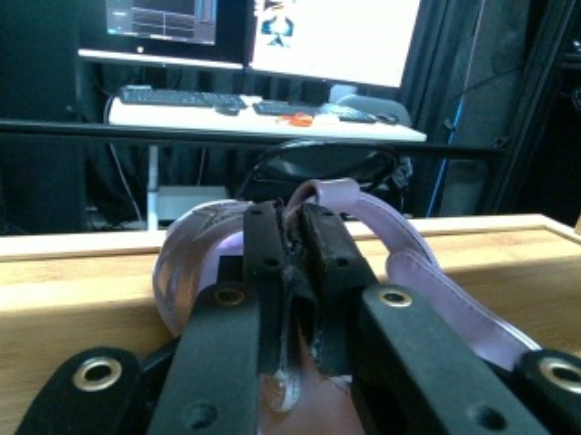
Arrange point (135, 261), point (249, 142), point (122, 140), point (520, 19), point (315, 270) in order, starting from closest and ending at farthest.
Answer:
point (315, 270)
point (135, 261)
point (122, 140)
point (249, 142)
point (520, 19)

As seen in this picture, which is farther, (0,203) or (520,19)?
(0,203)

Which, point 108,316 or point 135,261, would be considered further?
point 135,261

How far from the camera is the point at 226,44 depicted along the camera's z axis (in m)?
1.44

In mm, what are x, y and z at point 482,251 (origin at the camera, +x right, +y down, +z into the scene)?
(134, 24, 289)

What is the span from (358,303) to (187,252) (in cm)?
9.2

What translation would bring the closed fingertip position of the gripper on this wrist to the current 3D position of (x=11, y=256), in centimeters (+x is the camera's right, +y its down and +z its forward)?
(-14.0, 1.2, 7.3)

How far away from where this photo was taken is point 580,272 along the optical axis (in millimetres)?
280

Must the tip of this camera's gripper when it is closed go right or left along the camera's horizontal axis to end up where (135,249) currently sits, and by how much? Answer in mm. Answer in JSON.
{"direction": "left", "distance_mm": 86}

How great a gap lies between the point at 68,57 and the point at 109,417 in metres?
1.44

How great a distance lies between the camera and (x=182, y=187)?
5.274 feet

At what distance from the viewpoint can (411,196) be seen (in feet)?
6.67

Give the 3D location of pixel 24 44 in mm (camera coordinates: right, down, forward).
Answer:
(-920, -601, 1278)

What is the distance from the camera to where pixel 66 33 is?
1184mm

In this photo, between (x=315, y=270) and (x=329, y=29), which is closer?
(x=315, y=270)

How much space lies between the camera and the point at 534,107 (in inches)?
47.17

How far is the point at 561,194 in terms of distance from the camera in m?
1.25

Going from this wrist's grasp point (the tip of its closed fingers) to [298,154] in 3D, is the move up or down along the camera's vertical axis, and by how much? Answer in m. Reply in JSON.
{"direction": "up", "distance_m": 0.191}

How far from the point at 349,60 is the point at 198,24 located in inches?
23.29

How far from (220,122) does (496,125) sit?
2.834 ft

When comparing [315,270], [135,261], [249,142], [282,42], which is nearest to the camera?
[315,270]

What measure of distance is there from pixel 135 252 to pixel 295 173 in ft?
3.30

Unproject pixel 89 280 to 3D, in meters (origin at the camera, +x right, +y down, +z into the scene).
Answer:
(-0.097, 0.030, 0.183)

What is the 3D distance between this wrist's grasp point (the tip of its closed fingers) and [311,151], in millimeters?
1079

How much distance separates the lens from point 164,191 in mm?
1560

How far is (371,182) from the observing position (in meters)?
1.27

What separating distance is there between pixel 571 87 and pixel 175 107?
119.5 cm
